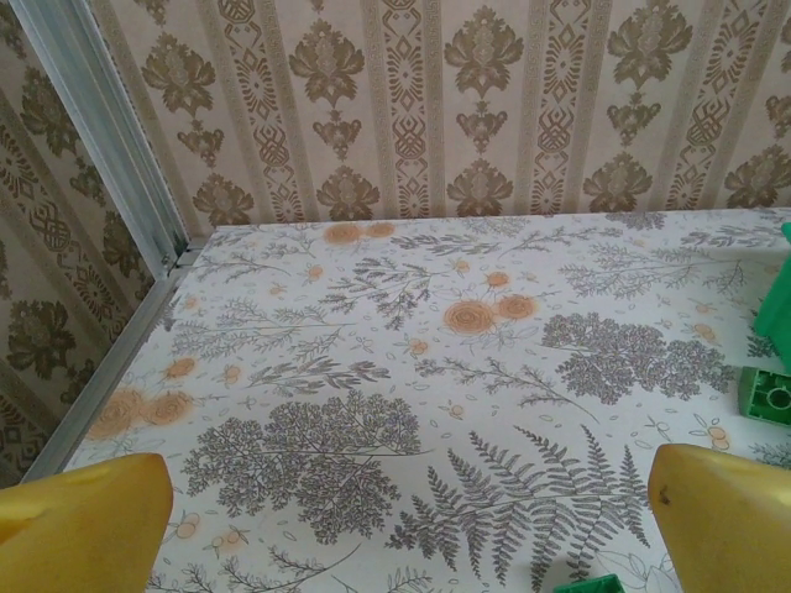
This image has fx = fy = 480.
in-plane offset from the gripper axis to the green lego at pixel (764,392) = right by 231mm and down by 116mm
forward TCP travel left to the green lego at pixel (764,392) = 179mm
